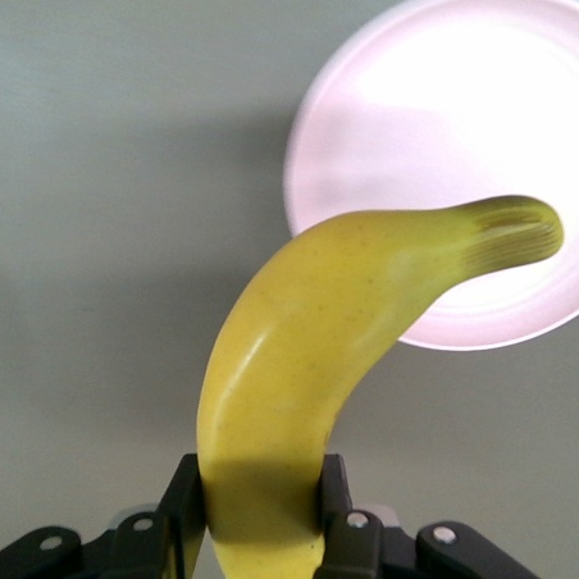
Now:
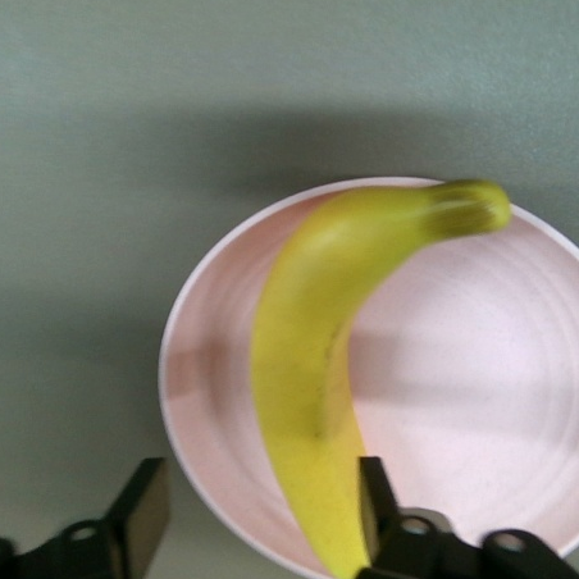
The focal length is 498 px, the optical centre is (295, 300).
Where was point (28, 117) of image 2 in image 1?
[156, 19]
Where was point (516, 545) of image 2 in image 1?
on the gripper
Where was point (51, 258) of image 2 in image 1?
[182, 135]
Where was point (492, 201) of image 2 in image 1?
moved
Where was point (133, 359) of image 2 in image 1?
[253, 209]
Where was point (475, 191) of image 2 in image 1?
moved
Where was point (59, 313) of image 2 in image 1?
[191, 181]
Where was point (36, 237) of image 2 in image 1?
[168, 120]
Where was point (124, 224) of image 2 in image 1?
[239, 94]
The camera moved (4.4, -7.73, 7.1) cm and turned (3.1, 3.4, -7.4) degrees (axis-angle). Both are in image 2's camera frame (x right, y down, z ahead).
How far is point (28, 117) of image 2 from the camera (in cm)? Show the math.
Match in image 1: (156, 19)
Lens distortion: small
Corrected for the turn = (156, 19) rotated by (-3.1, -3.4, 7.4) degrees = (164, 32)
Disparity in x = 164 - 28 = 136 px
Pixels from centre = 164 - 295 = -131 px
Depth = (focal length × move right - pixels from centre × move ahead) / disparity = (498 × 4.4 - (-131) × 7.1) / 136 = (2191.2 - (-930.1)) / 136 = 3121.3 / 136 = 23.0 cm
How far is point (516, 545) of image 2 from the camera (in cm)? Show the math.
Match in image 1: it moves with the camera, so can't triangulate
Depth by eye ≈ 10.3 cm
